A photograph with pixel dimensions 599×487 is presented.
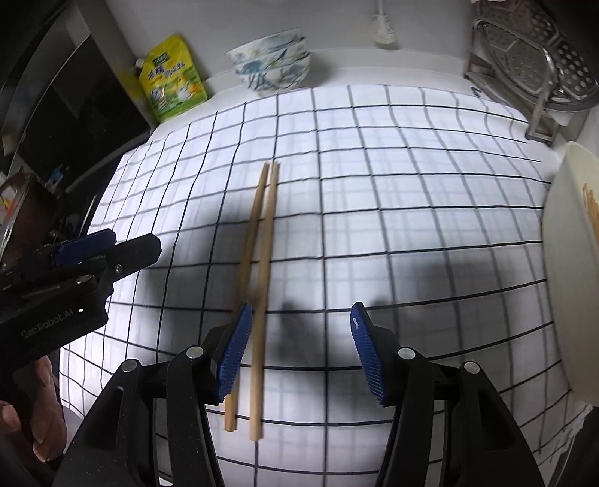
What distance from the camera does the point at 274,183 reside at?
0.203 m

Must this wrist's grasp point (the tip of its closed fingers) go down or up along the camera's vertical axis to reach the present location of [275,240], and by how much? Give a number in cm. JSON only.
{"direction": "up", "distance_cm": 4.8}

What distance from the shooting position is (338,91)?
0.751ft

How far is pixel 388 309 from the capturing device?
0.462 feet

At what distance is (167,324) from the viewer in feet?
0.539

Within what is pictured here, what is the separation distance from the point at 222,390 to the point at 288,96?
310mm

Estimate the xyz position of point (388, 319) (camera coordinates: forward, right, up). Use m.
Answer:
(0.138, 0.057, -0.042)

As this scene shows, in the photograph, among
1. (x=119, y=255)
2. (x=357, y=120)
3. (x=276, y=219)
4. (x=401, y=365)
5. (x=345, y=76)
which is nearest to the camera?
(x=401, y=365)

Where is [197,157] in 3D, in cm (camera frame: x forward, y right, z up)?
(25.3, -13.1, 12.4)

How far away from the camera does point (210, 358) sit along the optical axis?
2.95 inches

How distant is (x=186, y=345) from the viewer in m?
0.153

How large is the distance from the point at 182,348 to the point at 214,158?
0.688 ft

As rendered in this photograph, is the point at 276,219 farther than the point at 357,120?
No

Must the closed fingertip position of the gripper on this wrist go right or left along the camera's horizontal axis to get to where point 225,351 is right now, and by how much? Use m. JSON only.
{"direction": "left", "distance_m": 0.030}

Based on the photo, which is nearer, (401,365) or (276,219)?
(401,365)

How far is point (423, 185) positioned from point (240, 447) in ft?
0.832

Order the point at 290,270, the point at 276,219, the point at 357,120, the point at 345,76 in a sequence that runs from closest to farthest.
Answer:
the point at 290,270 < the point at 276,219 < the point at 357,120 < the point at 345,76

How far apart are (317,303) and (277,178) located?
4.80 inches

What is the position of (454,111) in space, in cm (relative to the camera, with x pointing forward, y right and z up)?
(19.9, 19.5, 18.3)

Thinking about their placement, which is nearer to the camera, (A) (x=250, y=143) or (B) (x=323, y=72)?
(A) (x=250, y=143)

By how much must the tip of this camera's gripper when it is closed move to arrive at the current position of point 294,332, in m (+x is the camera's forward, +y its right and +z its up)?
(0.017, -0.005, -0.014)

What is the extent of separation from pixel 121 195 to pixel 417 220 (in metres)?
0.388

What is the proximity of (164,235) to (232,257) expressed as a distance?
3.67 inches

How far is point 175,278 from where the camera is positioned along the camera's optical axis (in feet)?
0.596

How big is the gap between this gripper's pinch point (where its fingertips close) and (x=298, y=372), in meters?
0.039

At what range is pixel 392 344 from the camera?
0.084 metres

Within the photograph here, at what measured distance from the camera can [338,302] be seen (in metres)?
0.150
